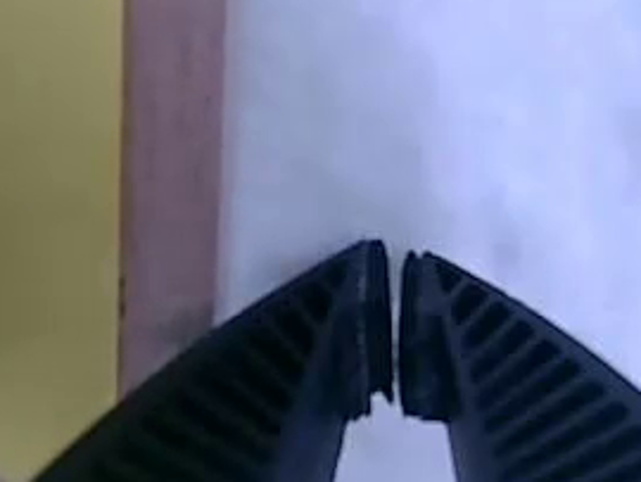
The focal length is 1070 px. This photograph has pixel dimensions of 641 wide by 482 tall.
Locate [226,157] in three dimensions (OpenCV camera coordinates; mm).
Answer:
(-10, -9, 118)

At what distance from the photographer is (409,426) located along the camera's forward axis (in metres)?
0.132

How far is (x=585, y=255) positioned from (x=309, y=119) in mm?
34

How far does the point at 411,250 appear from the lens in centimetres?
12.0

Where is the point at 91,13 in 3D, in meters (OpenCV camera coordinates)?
(-0.022, -0.022, 0.104)

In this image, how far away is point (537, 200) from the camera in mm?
116

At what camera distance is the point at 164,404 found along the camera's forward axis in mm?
101

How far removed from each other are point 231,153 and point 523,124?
0.032m

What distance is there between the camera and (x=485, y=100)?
0.367 ft

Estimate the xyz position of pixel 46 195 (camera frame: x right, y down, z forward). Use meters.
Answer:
(-0.028, -0.005, 0.113)

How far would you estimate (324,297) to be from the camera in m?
0.116

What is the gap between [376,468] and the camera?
0.135 meters

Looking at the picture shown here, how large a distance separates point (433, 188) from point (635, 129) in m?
0.023

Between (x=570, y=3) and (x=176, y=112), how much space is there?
0.041m

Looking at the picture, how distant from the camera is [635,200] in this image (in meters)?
0.115

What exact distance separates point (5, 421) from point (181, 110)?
0.043 m

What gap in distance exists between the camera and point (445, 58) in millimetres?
110
